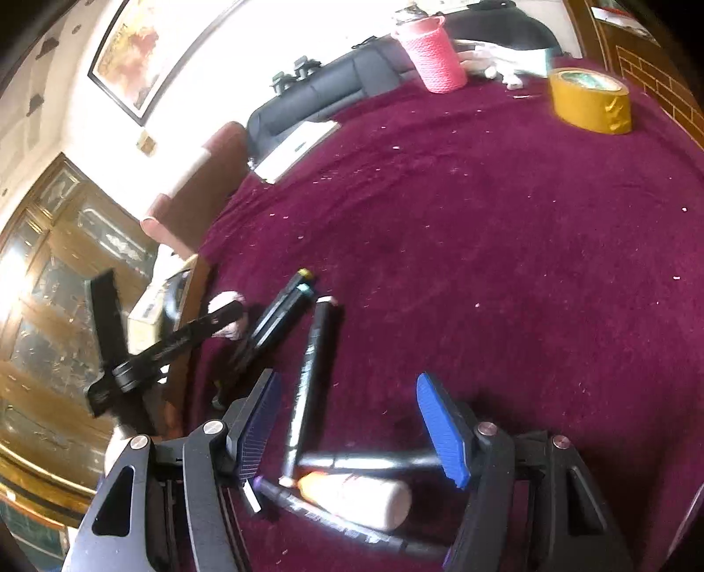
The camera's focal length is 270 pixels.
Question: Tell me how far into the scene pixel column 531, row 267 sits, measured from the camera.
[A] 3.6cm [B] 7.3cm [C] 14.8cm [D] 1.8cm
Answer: [C]

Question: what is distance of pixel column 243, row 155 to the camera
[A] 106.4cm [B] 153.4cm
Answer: [B]

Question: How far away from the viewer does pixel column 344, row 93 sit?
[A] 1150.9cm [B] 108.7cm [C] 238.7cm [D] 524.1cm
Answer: [B]

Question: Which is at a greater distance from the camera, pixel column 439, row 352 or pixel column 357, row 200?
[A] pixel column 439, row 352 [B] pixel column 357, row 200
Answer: [B]

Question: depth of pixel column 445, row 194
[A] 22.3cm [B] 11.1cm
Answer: [A]

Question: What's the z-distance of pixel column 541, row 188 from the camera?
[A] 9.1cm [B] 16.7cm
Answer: [B]

